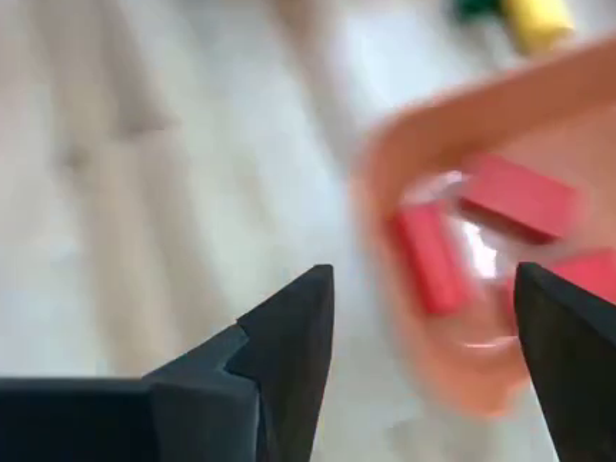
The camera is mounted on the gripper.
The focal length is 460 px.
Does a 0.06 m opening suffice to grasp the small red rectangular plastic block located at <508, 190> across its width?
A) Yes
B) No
A)
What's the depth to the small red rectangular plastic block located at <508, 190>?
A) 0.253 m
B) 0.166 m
A)
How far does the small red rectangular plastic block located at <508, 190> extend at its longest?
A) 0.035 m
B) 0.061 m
B)
